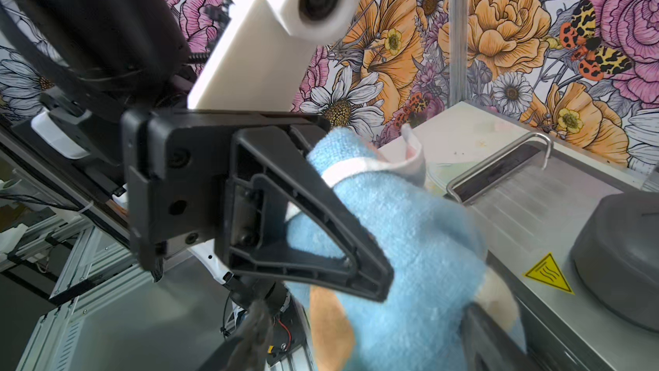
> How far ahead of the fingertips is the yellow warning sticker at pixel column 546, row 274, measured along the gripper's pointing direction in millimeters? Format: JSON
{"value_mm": 87}
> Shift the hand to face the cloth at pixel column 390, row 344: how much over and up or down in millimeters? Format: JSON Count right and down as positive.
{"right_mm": 8, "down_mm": 8}
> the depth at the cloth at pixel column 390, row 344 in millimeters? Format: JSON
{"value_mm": 94}
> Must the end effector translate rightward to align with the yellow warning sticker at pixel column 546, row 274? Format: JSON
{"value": true}
